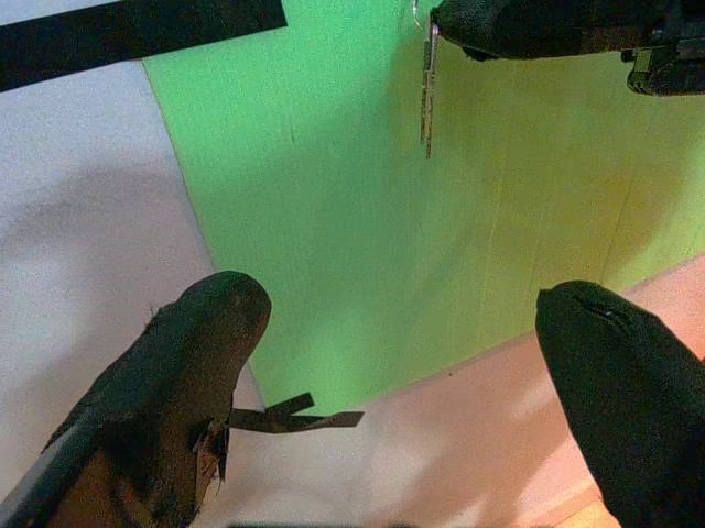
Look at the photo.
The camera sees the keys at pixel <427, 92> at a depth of 19 centimetres.
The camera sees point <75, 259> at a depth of 18 centimetres.
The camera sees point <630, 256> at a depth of 34 centimetres.
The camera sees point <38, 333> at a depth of 19 centimetres.
